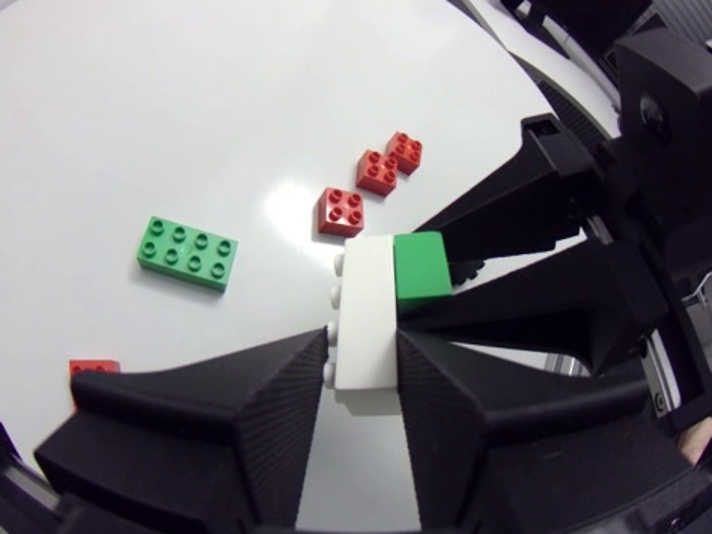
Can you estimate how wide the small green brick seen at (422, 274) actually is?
About 2 cm.
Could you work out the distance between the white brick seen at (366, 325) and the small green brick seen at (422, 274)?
About 3 cm.
